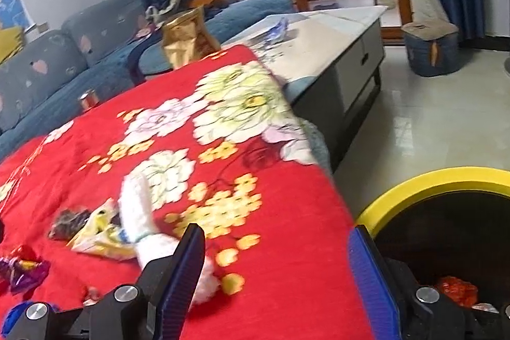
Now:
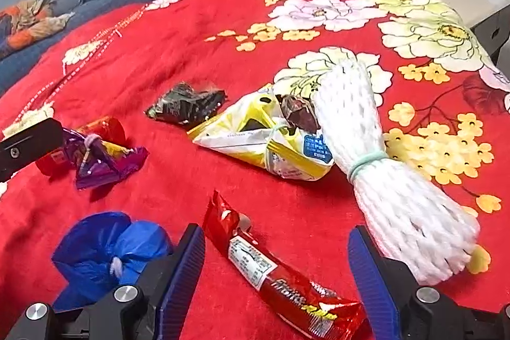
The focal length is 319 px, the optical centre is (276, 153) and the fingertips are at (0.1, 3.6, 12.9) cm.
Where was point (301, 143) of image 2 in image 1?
[118, 236]
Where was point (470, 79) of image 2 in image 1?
[253, 144]
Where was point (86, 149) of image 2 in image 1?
[11, 268]
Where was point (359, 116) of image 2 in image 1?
[137, 210]
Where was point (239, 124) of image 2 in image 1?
[94, 231]
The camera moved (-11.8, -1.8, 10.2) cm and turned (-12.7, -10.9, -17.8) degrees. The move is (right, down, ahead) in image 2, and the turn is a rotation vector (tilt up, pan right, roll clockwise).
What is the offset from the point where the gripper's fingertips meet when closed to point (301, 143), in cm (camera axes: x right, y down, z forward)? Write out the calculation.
In image 1: (118, 236)
Lens distortion: too large to triangulate
Depth by eye: about 19.2 cm
Right of the camera = (x - centre x) * depth / focal length = (301 - 276) * 19.2 / 319 = 1.5 cm
Down from the camera = (y - centre y) * depth / focal length = (143 - 153) * 19.2 / 319 = -0.6 cm
Offset = (right, down, depth) - fingertips = (1.5, -0.6, 19.2) - (0.1, 3.6, 12.9) = (1.4, -4.2, 6.3) cm
Would the fingertips close on that exact spot? no
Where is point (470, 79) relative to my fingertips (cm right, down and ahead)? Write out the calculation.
In image 1: (253, 144)
Lens distortion: too large to triangulate
Depth by eye: about 24.2 cm
Right of the camera: about 17.4 cm
Down from the camera: about -6.6 cm
Offset = (right, down, depth) - fingertips = (17.4, -6.6, 24.2) - (0.1, 3.6, 12.9) = (17.3, -10.2, 11.3) cm
Would the fingertips close on that exact spot? no
